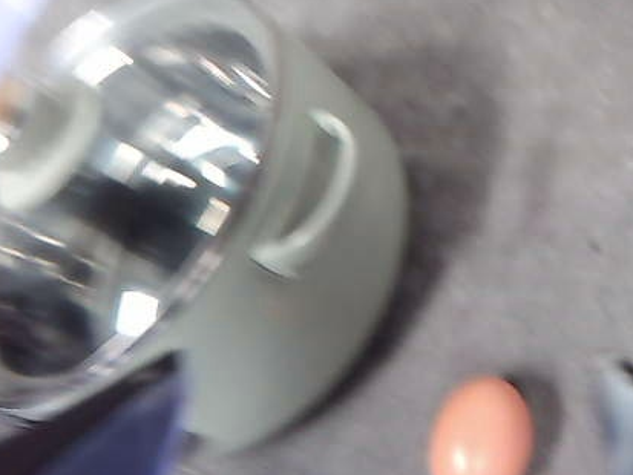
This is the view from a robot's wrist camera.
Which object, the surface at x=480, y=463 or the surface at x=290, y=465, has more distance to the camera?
the surface at x=290, y=465
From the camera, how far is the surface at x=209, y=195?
46cm
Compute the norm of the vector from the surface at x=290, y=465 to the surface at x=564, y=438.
31cm
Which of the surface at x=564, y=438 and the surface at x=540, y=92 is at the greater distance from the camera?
the surface at x=540, y=92
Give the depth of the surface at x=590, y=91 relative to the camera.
37cm
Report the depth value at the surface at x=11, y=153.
33cm
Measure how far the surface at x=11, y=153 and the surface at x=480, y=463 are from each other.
25cm
